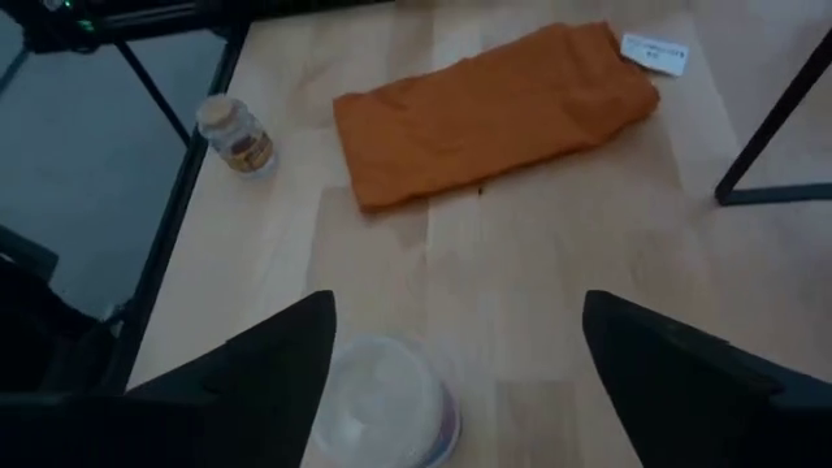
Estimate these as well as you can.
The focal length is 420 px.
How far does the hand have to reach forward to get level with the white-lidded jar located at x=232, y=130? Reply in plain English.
Still 22.9 centimeters.

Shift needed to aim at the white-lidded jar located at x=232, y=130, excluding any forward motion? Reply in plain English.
Jog 15.3 centimeters to the left and 1.9 centimeters up.

